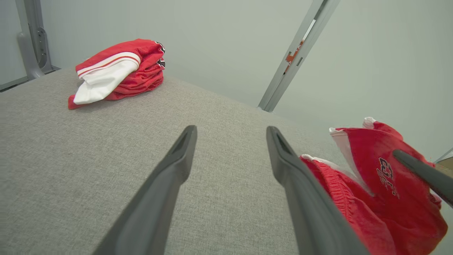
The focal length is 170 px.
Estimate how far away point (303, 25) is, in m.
0.610
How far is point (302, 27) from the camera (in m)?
0.614
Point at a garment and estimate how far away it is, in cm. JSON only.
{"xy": [120, 73], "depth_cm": 27.2}
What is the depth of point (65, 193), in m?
0.162
